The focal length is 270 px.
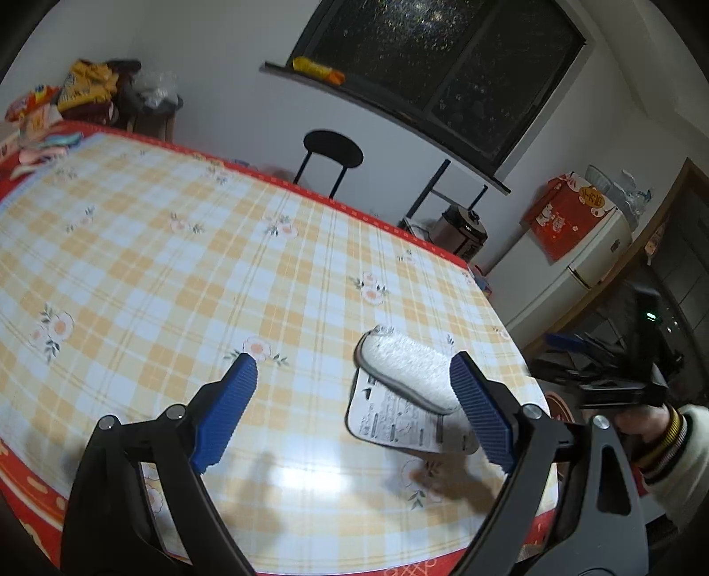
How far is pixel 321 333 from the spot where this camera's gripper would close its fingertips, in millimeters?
209

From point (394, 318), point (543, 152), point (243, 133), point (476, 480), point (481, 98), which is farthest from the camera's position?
point (543, 152)

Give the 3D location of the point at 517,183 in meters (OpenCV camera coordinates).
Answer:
(1.066, -0.660, 1.474)

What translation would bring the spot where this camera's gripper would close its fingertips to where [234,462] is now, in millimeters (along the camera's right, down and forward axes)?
(-105, 122, 54)

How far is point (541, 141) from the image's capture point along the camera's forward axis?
4.082 feet

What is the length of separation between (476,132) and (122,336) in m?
1.806

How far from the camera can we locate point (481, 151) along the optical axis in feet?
4.808

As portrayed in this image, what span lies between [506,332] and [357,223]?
39.8 centimetres

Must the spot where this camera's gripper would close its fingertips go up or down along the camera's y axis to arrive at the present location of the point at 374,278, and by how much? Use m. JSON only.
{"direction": "up", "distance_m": 0.044}

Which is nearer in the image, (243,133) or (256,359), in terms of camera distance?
(256,359)

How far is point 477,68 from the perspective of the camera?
3.411 ft

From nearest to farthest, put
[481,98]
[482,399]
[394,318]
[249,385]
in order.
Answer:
1. [482,399]
2. [249,385]
3. [394,318]
4. [481,98]

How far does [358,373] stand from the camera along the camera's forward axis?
31.2 centimetres

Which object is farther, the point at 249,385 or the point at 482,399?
the point at 249,385

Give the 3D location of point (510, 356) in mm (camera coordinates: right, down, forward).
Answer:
(311, 145, 468)

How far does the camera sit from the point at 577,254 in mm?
1202

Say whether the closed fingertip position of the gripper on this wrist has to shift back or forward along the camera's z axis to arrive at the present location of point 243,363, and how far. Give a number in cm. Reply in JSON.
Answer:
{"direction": "back", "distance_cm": 2.8}

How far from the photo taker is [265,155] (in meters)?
1.181

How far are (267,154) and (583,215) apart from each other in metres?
1.821

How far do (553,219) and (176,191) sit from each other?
1.896m

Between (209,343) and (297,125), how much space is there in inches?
46.13

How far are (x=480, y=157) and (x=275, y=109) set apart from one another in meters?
1.233

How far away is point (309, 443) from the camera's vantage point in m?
0.231

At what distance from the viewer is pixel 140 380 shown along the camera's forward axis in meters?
0.186

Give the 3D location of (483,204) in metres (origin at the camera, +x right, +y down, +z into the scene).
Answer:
(0.832, -0.512, 1.581)

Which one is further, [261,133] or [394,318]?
[261,133]

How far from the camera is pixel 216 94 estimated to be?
2.914 ft
